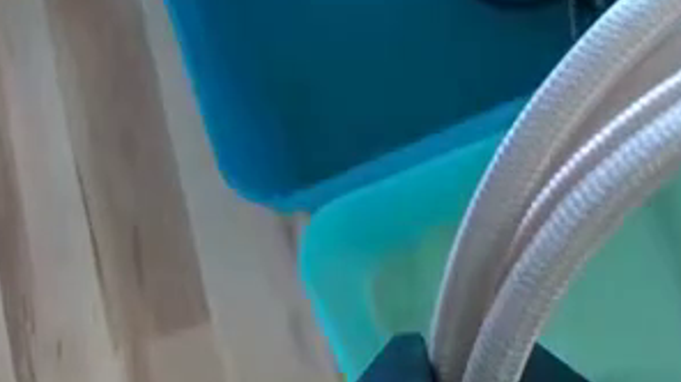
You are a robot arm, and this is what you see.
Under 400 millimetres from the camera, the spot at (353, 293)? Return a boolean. True
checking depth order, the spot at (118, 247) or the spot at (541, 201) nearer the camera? The spot at (541, 201), it seems.
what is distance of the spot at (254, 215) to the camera Somewhere near 313 millimetres.
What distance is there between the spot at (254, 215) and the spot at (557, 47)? approx 142 millimetres
